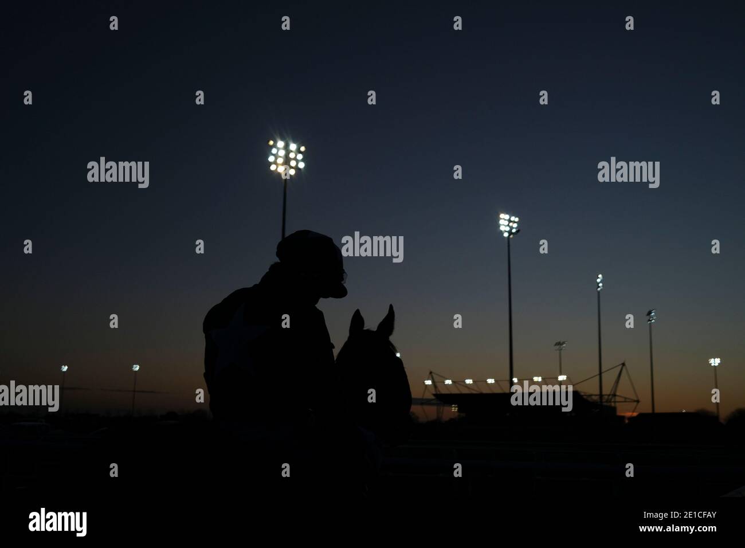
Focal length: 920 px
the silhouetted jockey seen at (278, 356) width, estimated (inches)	19.1
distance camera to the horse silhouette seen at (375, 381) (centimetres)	376.8
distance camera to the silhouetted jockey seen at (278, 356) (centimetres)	347.4
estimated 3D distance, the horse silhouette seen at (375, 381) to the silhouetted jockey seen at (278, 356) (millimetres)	484
